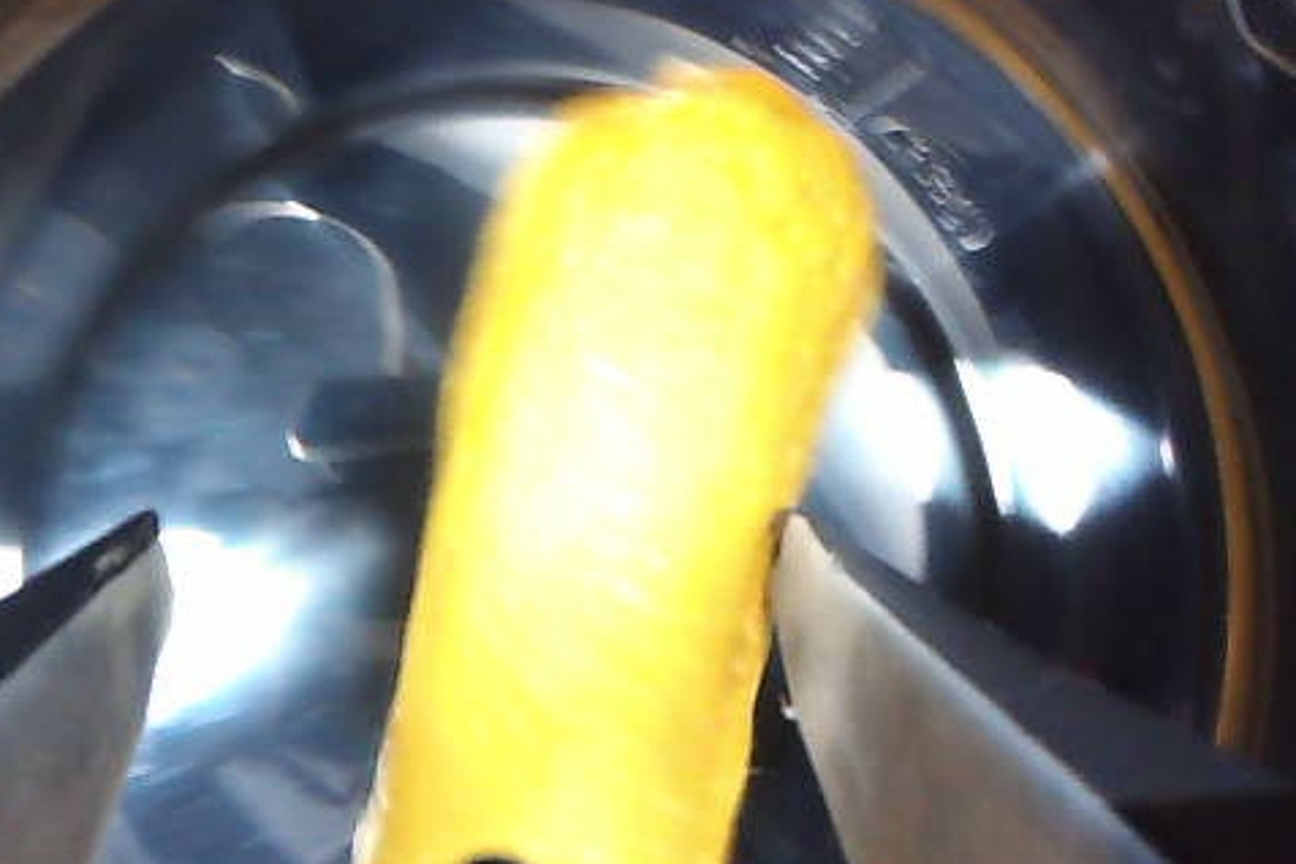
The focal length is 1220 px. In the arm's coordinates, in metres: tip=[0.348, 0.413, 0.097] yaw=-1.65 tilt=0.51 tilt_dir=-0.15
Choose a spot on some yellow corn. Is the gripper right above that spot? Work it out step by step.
Yellow corn: at (634, 558)
Spot straight below the gripper: (474, 542)
Offset right in the image ≈ 0.015 m
Offset up in the image ≈ -0.001 m
Image right, in the arm's axes = (cos(yaw), sin(yaw)) = (cos(-1.65), sin(-1.65)) = (-0.079, -0.997)
Image up, in the arm's axes = (-sin(yaw), cos(yaw)) = (0.997, -0.079)
Move = offset right · image right + offset up · image up = 0.015 · (-0.079, -0.997) + (-0.001) · (0.997, -0.079) = (-0.002, -0.015) m
Target = tip + move = (0.348, 0.413) + (-0.002, -0.015) = (0.346, 0.398) m
Length of the move = √((-0.002)² + (-0.015)²) = 0.015 m
Lined up (within 0.02 m)? 0.015 < 0.02, so yes
